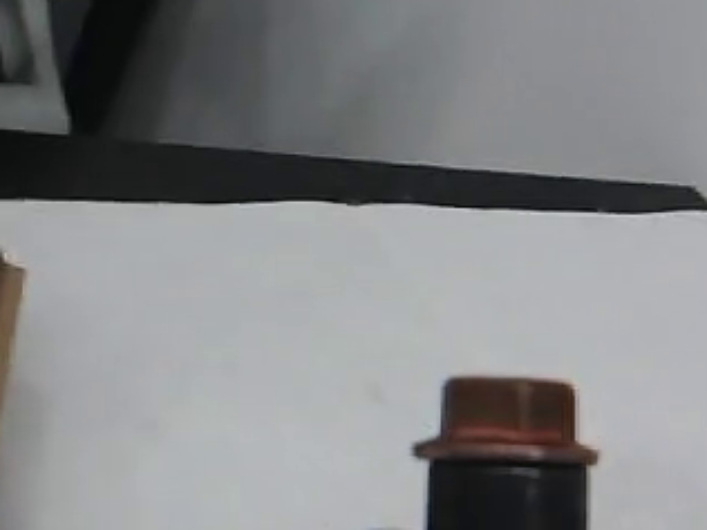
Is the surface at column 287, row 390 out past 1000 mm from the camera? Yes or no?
No.
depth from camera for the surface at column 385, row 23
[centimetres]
The depth of the surface at column 385, row 23 is 111 cm.
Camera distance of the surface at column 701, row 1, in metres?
Measured from the camera, the surface at column 701, row 1 is 0.81 m away.
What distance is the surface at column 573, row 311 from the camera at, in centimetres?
In camera coordinates, the surface at column 573, row 311 has a depth of 62 cm.
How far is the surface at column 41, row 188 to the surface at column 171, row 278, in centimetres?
The distance from the surface at column 41, row 188 to the surface at column 171, row 278 is 7 cm.
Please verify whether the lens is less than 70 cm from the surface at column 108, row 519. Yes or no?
Yes.
